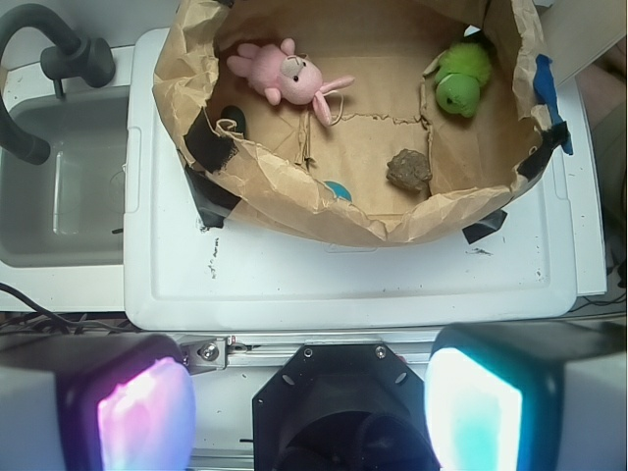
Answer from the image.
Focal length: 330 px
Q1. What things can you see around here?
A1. I can see a sink with a faucet, a paper-lined container holding a pink plush bunny, a green plush toy and a brown rock-like lump, a white surface beneath it, and two glowing gripper fingers.

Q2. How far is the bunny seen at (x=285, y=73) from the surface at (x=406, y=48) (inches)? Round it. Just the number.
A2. 5

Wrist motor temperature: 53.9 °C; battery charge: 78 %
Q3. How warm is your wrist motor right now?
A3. The wrist motor is at 53.9 °C.

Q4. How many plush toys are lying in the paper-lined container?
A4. Two.

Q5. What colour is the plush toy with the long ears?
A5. Pink.

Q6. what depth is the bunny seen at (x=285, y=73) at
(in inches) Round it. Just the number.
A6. 10

